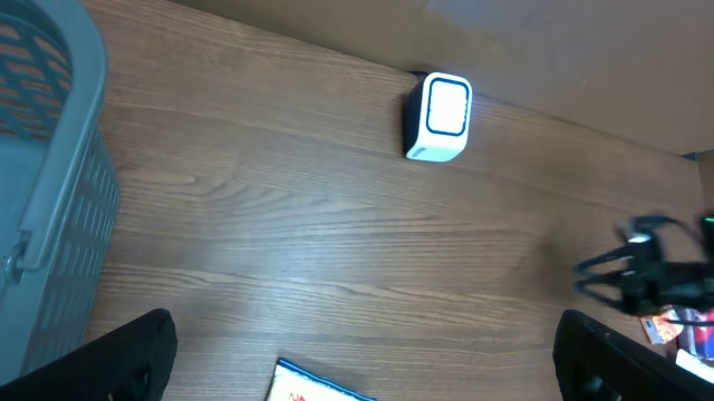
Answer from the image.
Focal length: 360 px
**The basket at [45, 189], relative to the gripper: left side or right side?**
left

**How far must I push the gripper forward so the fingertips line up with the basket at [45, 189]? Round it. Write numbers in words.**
eleven centimetres

